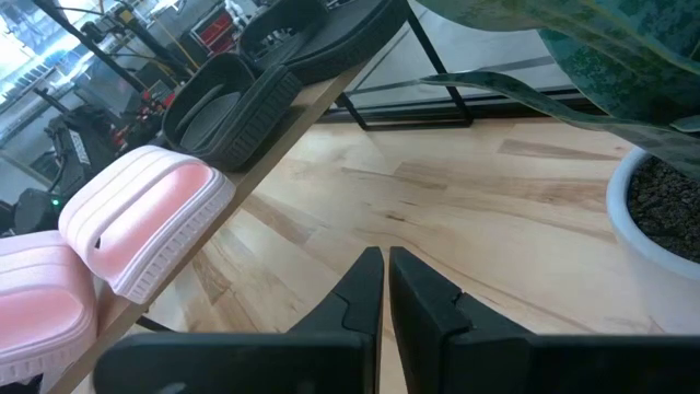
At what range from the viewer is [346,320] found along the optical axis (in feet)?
0.202

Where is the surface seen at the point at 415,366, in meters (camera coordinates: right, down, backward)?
(0.014, 0.036, -0.076)

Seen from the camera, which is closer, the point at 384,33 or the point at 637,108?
the point at 637,108

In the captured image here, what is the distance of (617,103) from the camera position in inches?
5.39

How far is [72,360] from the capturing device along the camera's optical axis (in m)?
0.240

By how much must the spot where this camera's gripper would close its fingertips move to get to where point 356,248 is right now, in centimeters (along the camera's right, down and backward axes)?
(-0.4, 3.4, -26.8)

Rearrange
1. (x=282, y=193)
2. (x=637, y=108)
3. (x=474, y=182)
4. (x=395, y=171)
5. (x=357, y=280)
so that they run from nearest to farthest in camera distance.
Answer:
(x=357, y=280), (x=637, y=108), (x=474, y=182), (x=395, y=171), (x=282, y=193)

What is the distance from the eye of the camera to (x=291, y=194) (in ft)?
1.890

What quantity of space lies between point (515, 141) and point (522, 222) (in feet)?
0.332

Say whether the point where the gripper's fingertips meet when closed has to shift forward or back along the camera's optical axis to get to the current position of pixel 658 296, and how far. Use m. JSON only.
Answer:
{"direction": "forward", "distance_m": 0.048}

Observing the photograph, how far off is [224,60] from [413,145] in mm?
238

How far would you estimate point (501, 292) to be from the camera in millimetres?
246

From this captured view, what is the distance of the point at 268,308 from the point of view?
0.402 metres

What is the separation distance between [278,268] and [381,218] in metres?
0.153

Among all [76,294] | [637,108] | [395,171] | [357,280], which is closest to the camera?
[357,280]

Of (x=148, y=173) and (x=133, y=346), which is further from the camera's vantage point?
(x=148, y=173)

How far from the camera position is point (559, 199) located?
0.881 feet

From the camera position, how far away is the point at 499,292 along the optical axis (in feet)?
0.810

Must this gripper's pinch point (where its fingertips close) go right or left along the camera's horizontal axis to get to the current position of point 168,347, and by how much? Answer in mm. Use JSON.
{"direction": "left", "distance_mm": 28}

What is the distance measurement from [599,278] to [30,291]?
1.196ft

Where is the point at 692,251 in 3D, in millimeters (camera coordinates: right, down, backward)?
(140, 21, -143)

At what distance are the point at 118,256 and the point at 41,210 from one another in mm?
389

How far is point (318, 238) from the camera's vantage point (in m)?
0.438

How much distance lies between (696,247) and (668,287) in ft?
0.064

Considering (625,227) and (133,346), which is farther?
(625,227)

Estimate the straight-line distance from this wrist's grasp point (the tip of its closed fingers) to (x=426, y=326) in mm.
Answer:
41

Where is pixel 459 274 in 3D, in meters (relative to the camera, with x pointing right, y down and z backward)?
(0.087, 0.059, -0.278)
